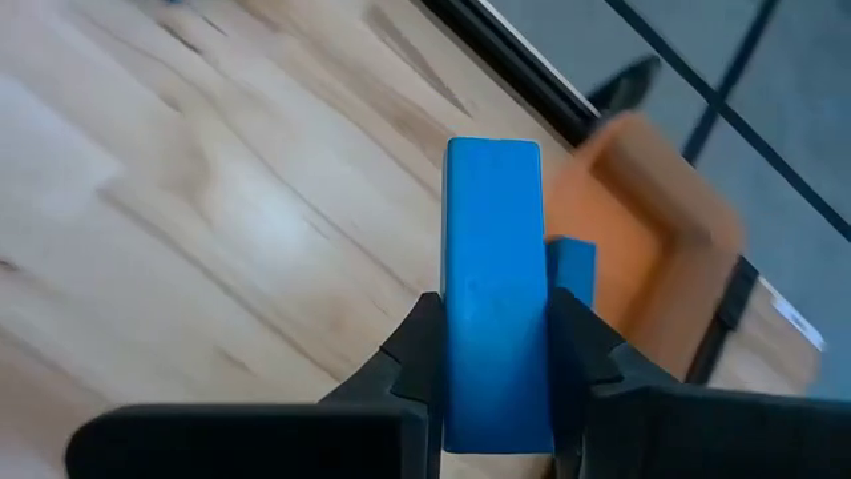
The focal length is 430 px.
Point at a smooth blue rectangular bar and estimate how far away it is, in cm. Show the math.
Pixel: (495, 293)
Edges: (494, 139), (500, 453)
Span in pixels = √((500 − 494)² + (453 − 139)²) = 314 px
Actual span ≈ 7.4 cm
Depth = focal length × actual span / span in pixels = 430 × 7.4 / 314 = 10.1 cm
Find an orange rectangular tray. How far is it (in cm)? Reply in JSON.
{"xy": [636, 228], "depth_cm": 35.1}
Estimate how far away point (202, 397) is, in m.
0.232
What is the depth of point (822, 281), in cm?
157.4
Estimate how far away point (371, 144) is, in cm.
29.1
